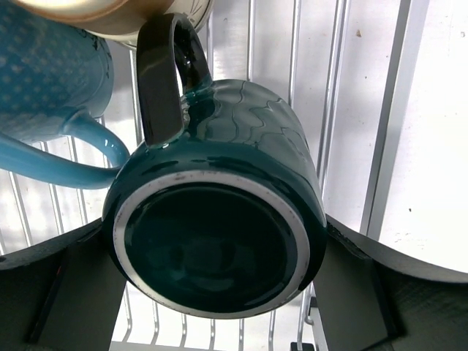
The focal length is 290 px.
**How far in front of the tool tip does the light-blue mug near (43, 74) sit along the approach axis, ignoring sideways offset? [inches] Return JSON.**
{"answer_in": 1.1}

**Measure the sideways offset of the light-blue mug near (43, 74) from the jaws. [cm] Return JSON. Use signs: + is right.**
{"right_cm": -7.5}

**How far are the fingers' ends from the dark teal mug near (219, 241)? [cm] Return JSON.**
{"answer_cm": 5.5}

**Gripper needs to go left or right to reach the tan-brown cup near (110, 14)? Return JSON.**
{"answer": "left"}

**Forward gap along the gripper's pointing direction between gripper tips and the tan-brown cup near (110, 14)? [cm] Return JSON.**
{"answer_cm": 1.9}

